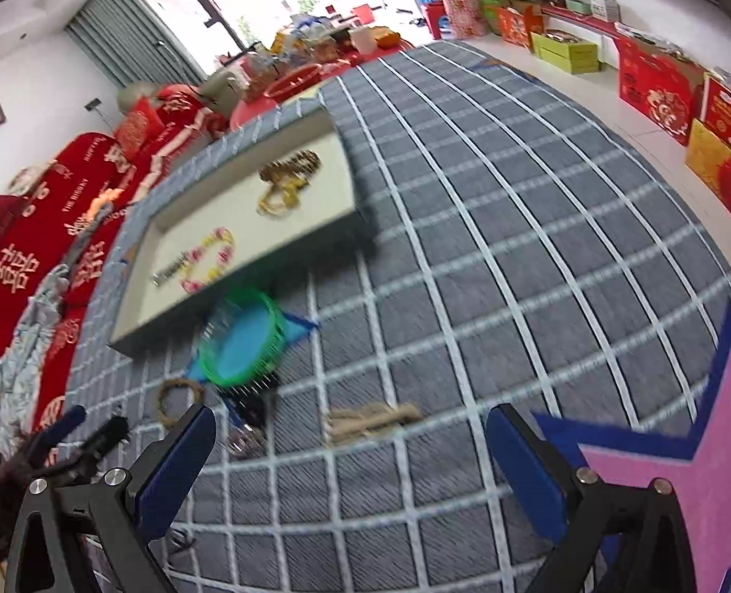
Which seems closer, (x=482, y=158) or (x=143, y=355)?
(x=482, y=158)

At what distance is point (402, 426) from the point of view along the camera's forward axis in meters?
0.153

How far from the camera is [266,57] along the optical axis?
3.615 ft

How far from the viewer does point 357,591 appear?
111 mm

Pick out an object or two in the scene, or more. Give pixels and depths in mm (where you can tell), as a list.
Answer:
- black clip (251, 409): 178 mm
- brown braided band (181, 401)
- beige clip (372, 422): 159 mm
- green bangle (246, 338)
- shallow grey box (139, 346): 263 mm
- pink-yellow bead bracelet (212, 260)

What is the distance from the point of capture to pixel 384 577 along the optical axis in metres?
0.112

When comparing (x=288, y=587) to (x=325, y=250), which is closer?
(x=288, y=587)

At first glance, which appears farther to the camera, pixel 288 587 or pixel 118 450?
pixel 118 450

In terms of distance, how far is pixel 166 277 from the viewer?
32.1 centimetres

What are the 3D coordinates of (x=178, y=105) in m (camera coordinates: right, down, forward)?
(-1.252, -1.344, 1.660)

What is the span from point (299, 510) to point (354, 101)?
444mm

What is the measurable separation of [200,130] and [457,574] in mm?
2363

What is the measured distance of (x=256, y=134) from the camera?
0.451 metres

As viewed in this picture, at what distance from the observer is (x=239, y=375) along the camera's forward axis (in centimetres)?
19.2

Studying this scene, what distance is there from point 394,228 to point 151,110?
94.75 inches

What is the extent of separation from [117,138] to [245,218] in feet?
7.875

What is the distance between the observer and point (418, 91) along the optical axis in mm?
330

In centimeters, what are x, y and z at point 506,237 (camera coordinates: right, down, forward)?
(8.9, -3.8, 18.6)
